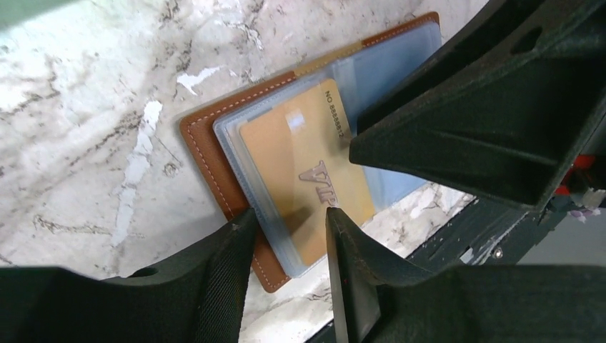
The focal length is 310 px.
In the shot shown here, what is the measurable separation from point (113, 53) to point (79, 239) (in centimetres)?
7.4

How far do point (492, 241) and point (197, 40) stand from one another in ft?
1.000

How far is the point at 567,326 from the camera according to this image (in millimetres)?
30

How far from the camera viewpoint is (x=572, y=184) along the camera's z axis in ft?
0.378

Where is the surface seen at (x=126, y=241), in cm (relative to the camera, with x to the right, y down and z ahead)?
(-7.8, 2.8, 13.2)

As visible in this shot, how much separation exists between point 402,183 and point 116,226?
6.07 inches

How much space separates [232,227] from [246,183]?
0.034 metres

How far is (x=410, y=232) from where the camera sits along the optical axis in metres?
0.230

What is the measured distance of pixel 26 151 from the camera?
108 mm

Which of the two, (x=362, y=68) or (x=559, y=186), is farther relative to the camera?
(x=362, y=68)

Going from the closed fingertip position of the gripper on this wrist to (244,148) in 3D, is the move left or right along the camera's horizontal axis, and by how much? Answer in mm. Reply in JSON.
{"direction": "left", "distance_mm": 20}

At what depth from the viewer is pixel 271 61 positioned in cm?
14.3

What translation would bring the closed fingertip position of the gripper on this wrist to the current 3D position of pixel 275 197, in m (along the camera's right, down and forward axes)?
(-0.008, -0.008, 0.001)

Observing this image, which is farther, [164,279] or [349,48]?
[349,48]

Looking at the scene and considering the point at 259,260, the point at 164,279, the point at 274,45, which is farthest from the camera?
the point at 259,260

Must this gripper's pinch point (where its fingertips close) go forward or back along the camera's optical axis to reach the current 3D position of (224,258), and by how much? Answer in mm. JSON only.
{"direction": "back", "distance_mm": 61}

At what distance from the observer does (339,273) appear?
97mm

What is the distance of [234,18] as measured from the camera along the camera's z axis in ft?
0.426

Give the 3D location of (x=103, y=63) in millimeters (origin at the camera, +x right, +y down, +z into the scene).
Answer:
(-74, -41, 112)

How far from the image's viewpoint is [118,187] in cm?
12.5

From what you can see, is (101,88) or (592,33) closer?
(592,33)

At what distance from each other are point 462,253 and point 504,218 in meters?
0.062

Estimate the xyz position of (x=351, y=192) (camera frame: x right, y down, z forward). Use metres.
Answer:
(0.026, 0.010, 0.174)

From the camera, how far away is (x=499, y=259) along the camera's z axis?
30.8 cm

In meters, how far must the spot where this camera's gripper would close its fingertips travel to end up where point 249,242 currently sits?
0.029

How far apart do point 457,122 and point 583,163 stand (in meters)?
0.045

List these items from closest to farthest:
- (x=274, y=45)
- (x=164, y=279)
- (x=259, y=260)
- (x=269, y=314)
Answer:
(x=164, y=279) < (x=274, y=45) < (x=259, y=260) < (x=269, y=314)
